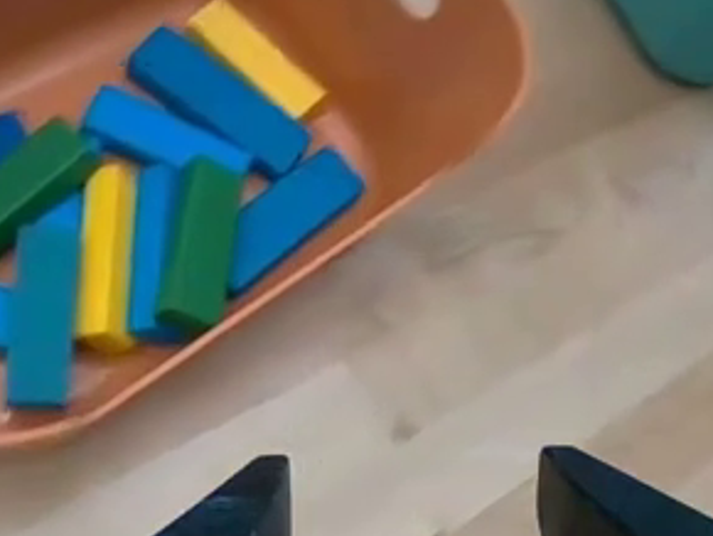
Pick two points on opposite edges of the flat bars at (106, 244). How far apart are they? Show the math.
True span ≈ 8.1 cm
Endpoints: (105, 352), (108, 161)
Span in pixels = √((108 - 105)² + (352 - 161)²) = 191 px
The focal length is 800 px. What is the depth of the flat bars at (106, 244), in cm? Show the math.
Depth = focal length × true span / span in pixels = 800 × 8.1 / 191 = 33.9 cm
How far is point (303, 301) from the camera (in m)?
0.38
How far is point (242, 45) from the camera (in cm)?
38.6
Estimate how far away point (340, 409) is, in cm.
36.6
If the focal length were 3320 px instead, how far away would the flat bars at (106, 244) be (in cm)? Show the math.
Depth = focal length × true span / span in pixels = 3320 × 8.1 / 191 = 140.8 cm
